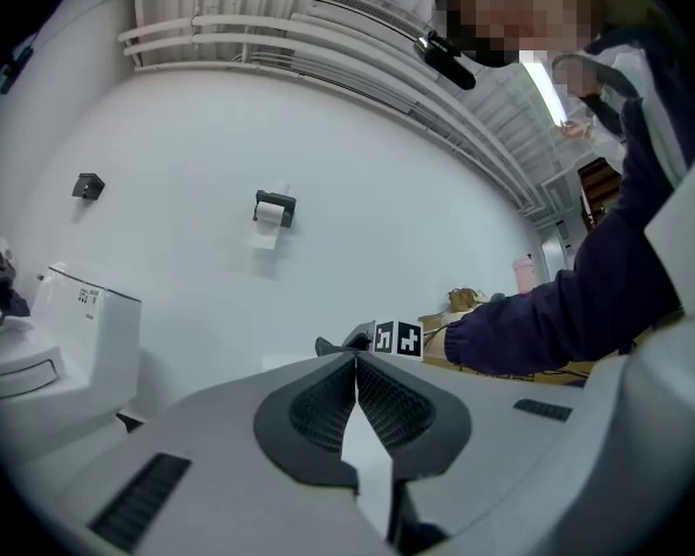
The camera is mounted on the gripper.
Could you estimate how much farther the surface at x=464, y=248 is from the camera than the surface at x=415, y=354? Roughly is fine.
About 1006 millimeters.
From this vantage point, how far off is the surface at x=462, y=259? Roughly is fine.
About 1208 millimeters.
what is distance of the surface at x=394, y=292 to the camera
Roughly is fine.
About 888 millimeters.
Tell me the distance from the viewpoint to the surface at x=484, y=182. Roughly is fine.
About 1997 millimeters.
Could you estimate how far the surface at x=287, y=222 is from the camera? Roughly is fine.
About 739 millimeters.
